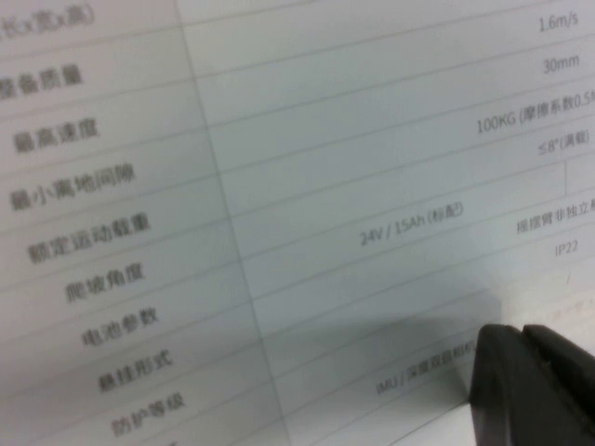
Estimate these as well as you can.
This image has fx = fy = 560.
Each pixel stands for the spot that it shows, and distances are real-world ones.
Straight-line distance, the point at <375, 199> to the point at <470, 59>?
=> ~3.7 centimetres
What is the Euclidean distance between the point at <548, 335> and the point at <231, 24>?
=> ~8.2 centimetres
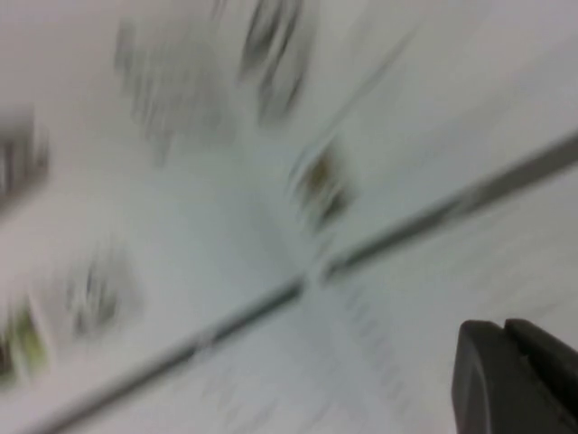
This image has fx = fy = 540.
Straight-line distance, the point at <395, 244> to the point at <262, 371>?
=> ~11.4 centimetres
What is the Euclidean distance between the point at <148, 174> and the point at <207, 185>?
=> ~3.1 centimetres
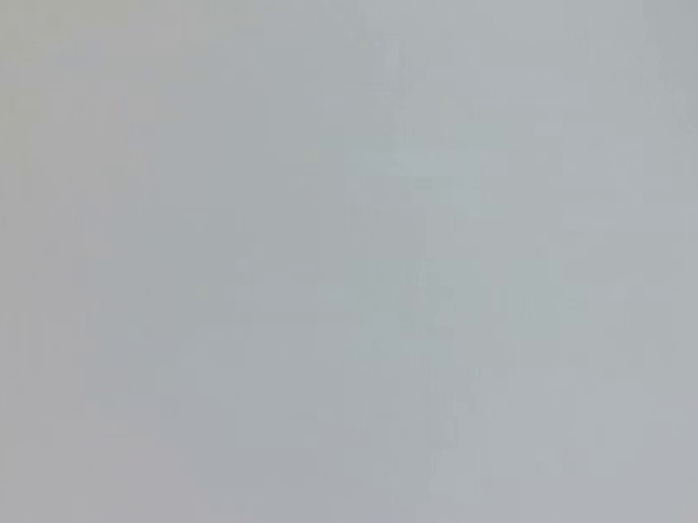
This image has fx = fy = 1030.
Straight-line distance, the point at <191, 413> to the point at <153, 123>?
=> ~13.8 centimetres
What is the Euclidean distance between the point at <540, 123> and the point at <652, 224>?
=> ~7.8 centimetres
